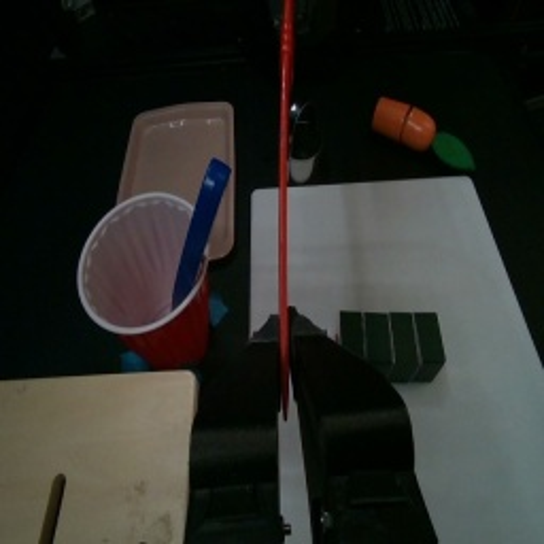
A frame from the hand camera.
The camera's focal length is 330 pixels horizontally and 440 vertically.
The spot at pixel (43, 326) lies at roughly 322 millimetres from the camera.
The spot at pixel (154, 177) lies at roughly 410 millimetres from the camera.
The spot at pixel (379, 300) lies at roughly 312 millimetres from the camera.
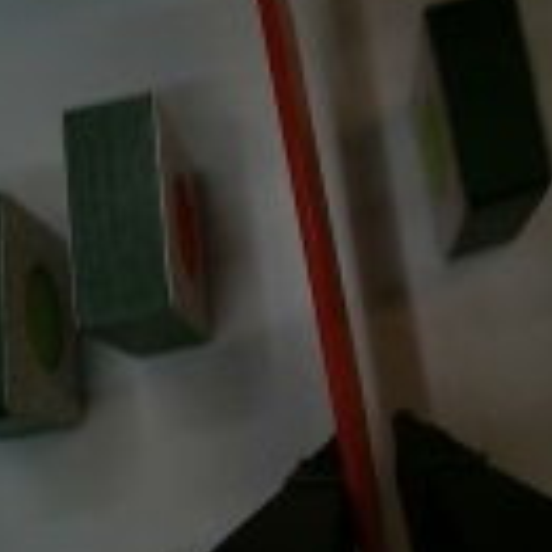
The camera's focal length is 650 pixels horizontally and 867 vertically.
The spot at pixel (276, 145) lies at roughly 163 millimetres from the camera.
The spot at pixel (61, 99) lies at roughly 178 millimetres from the camera.
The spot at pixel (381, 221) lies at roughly 157 millimetres from the camera.
